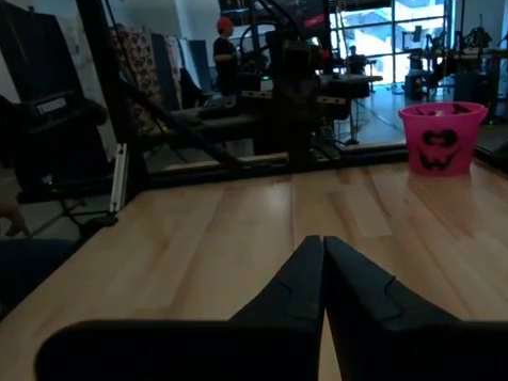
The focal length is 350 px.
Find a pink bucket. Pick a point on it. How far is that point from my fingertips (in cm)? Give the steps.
Where the fingertips would meet: pixel (326, 251), depth ≈ 10.9 cm
Pink bucket: pixel (442, 124), depth ≈ 60.2 cm
Forward = object depth - fingertip depth = 60.2 - 10.9 = 49.3 cm
Right of the fingertips ≈ 24.9 cm
Down from the fingertips ≈ -13.6 cm
Straight-line distance = sqrt(forward^2 + right^2 + down^2) = sqrt(49.3^2 + 24.9^2 + (-13.6)^2) = 56.9 cm
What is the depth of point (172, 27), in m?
4.415
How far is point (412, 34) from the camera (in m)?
4.497
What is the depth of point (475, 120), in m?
0.600
